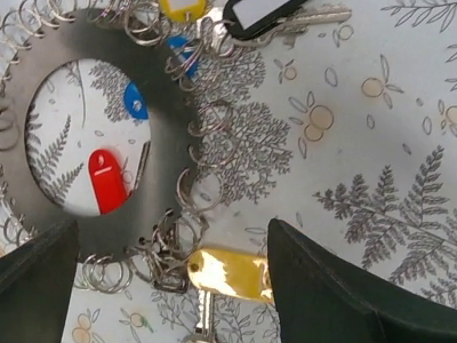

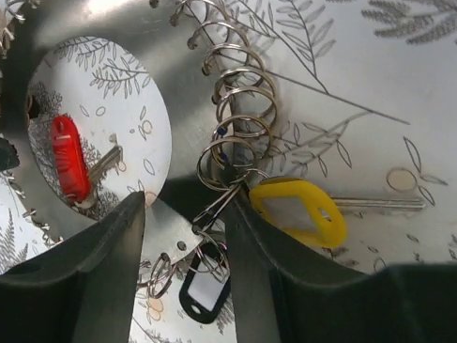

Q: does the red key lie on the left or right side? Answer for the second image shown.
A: left
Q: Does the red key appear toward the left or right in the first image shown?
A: left
